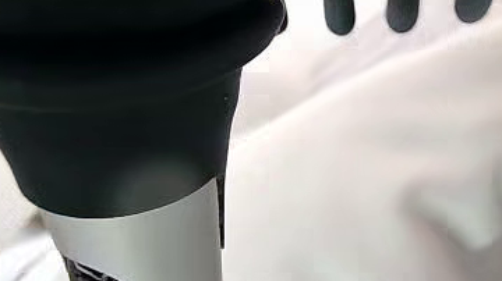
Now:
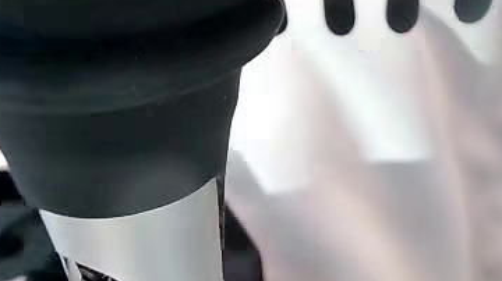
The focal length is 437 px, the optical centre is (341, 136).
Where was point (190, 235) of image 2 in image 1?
on the gripper
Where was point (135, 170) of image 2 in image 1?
on the gripper
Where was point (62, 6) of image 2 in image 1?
on the gripper
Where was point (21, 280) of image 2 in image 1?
out of view
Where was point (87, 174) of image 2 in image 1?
on the gripper
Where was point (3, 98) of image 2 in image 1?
on the gripper
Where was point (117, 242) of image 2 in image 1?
on the gripper
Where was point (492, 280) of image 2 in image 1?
out of view
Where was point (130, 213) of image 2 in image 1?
on the gripper
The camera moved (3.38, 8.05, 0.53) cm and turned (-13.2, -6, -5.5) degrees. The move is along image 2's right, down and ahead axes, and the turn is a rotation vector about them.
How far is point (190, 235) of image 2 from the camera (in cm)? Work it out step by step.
In image 1: it moves with the camera, so can't triangulate
Estimated depth: about 8.1 cm
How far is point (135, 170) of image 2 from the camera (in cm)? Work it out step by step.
In image 1: it moves with the camera, so can't triangulate
Estimated depth: about 6.7 cm
